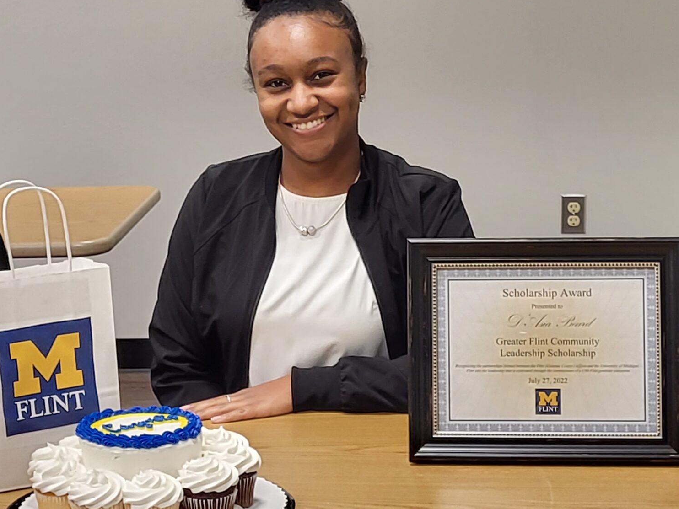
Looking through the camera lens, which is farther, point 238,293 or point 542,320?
point 238,293

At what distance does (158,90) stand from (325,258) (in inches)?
108

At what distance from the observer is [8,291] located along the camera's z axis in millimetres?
1361

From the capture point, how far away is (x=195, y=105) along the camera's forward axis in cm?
454

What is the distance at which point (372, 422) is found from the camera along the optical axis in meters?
1.62

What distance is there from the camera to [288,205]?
1972mm

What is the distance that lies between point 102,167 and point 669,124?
6.65 feet

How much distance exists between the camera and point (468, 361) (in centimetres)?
146

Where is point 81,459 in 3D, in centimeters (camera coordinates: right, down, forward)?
(-26, 21, 130)

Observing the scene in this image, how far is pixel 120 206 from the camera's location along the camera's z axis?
10.9 feet

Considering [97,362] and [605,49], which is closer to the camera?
[97,362]

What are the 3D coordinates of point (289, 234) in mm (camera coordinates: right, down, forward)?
(-76, -31, 1948)

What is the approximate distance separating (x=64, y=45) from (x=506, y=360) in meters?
3.39

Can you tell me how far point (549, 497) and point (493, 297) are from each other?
24 cm

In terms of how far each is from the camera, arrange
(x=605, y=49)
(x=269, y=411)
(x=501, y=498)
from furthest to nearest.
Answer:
(x=605, y=49), (x=269, y=411), (x=501, y=498)

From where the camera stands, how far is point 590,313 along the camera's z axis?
4.77ft

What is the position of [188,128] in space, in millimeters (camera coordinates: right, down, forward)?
(-541, -451, 4552)

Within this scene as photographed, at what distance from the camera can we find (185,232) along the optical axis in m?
1.97

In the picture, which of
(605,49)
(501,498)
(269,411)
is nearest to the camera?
(501,498)

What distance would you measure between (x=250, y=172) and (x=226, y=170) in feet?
0.14

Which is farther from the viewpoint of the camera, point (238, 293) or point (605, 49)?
point (605, 49)

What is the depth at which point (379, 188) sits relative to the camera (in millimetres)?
1974

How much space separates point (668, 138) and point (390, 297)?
286cm
